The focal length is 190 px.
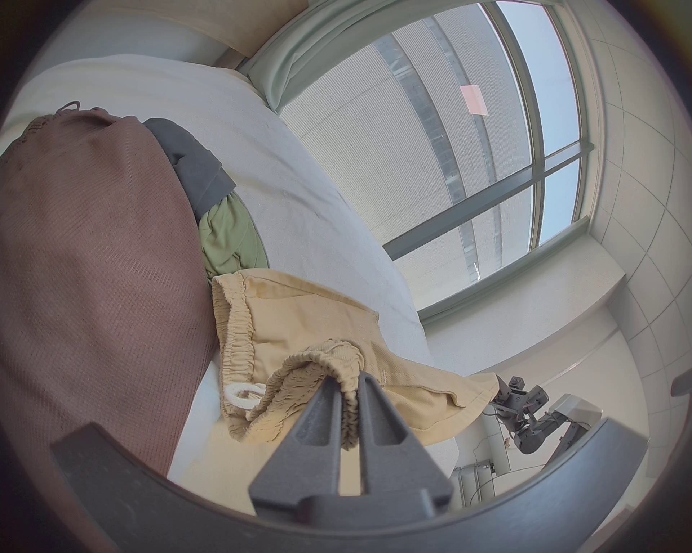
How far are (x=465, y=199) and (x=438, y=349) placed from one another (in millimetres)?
1521

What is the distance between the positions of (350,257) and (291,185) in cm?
29.4

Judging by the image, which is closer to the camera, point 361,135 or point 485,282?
point 361,135

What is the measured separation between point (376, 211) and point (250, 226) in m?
1.228

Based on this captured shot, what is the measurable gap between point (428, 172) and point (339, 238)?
0.973m

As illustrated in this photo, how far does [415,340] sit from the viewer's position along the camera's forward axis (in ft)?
3.009

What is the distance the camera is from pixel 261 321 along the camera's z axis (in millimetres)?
179

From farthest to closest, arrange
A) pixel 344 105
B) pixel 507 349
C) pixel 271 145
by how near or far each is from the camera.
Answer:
1. pixel 507 349
2. pixel 344 105
3. pixel 271 145

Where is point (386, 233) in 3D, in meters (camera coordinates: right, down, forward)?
(0.333, -0.355, 1.489)

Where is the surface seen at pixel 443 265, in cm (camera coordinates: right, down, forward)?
(95.3, -11.3, 170.2)

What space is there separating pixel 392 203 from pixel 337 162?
0.490 m

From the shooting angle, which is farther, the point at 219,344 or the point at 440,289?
the point at 440,289

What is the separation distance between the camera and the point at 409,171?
1.111 meters

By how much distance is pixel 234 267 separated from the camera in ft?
0.634

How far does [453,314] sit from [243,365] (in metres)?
2.214

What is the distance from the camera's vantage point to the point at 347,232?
753mm

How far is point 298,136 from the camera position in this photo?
0.890 meters

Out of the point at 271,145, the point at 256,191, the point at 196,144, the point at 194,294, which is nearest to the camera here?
the point at 194,294

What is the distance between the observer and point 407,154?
1029 millimetres

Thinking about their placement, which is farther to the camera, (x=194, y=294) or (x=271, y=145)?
(x=271, y=145)

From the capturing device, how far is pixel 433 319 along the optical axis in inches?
78.27

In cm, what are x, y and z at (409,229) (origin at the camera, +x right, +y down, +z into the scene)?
(52.9, -39.5, 147.7)

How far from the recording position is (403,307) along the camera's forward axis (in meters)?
1.019
